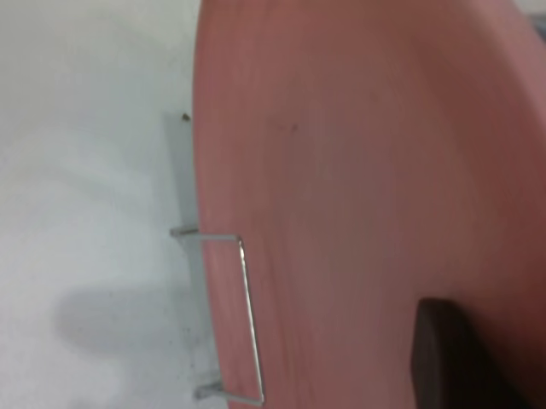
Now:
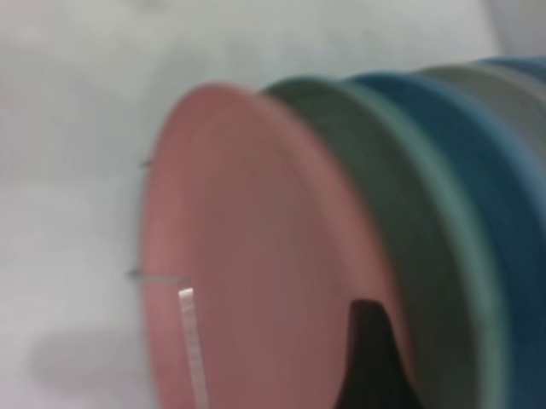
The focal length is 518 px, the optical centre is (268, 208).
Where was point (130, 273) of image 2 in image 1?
[177, 232]
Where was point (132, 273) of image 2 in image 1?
[179, 231]
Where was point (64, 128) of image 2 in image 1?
[112, 70]
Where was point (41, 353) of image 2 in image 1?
[77, 309]
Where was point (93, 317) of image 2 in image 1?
[133, 275]
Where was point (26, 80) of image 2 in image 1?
[75, 15]
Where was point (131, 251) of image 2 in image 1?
[177, 209]
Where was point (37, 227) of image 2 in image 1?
[80, 175]
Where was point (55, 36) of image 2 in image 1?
out of view
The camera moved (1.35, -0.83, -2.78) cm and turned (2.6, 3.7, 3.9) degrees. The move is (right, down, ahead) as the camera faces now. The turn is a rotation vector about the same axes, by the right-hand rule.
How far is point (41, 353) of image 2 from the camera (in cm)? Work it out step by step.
Same point in image 1: (77, 309)
Lens distortion: small
Without the rotation = (77, 309) rotated by (-2.6, -3.7, -3.9) degrees = (44, 351)
Disparity in x = 44 - 41 = 3 px, too small to triangulate
Estimated depth ≈ 28.6 cm
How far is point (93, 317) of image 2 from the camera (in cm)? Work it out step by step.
Same point in image 1: (133, 275)
Lens distortion: small
Without the rotation = (133, 275) rotated by (-2.6, -3.7, -3.9) degrees = (101, 311)
Disparity in x = 101 - 93 = 8 px, too small to triangulate
Estimated depth ≈ 30.0 cm
